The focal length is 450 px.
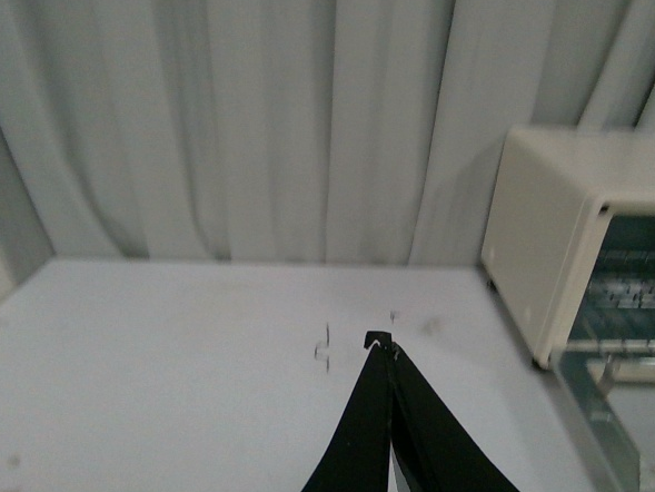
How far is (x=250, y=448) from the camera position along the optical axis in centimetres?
37.2

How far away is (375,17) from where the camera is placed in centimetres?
44.5

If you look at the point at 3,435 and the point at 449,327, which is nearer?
the point at 3,435

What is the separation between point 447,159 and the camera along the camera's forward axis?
525 millimetres

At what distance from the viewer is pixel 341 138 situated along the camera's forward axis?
51.4cm

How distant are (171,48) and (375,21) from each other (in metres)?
0.216

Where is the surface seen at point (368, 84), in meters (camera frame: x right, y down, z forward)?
(0.045, -0.175, 0.480)

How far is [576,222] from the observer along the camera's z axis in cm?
35.9

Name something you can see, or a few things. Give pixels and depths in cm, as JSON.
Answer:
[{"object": "oven", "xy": [551, 234], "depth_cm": 40.1}]

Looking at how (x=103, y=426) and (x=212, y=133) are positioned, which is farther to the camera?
(x=212, y=133)

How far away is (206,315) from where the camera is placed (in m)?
0.524

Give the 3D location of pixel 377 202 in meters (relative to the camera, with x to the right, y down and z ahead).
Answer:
(0.063, -0.055, 0.560)

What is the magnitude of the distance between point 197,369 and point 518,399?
0.318 metres

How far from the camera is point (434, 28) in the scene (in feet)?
1.490

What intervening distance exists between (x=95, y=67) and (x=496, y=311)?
1.772ft

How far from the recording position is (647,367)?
0.396 metres

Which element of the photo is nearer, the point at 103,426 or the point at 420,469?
the point at 420,469

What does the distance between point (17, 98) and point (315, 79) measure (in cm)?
33.5
